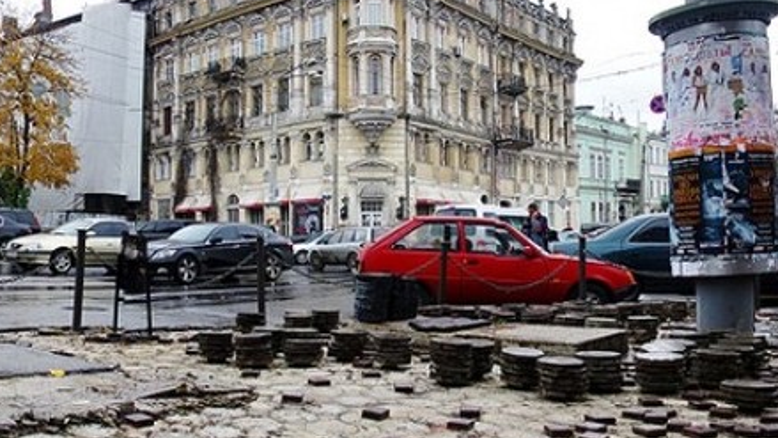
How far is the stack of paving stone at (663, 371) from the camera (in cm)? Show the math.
Edges: (634, 373), (686, 373)
True size ≈ 35.1 cm
Size in the image = 686 − 634 = 52 px
Focal length ≈ 830 px
Depth = focal length × true size / size in the image = 830 × 35.1 / 52 = 560.2 cm
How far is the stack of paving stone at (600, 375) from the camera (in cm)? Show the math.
Edges: (575, 355), (623, 355)
True size ≈ 32.2 cm
Size in the image = 623 − 575 = 48 px
Depth = focal length × true size / size in the image = 830 × 32.2 / 48 = 556.8 cm
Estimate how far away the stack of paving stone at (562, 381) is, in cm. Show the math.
Edges: (538, 380), (588, 380)
True size ≈ 32.3 cm
Size in the image = 588 − 538 = 50 px
Depth = focal length × true size / size in the image = 830 × 32.3 / 50 = 536.2 cm
